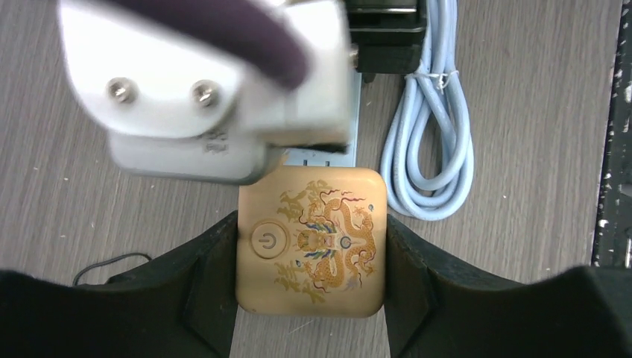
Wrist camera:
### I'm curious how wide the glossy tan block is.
5.3 cm

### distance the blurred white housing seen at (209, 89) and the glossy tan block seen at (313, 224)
6.4 cm

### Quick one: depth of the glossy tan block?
11.4 cm

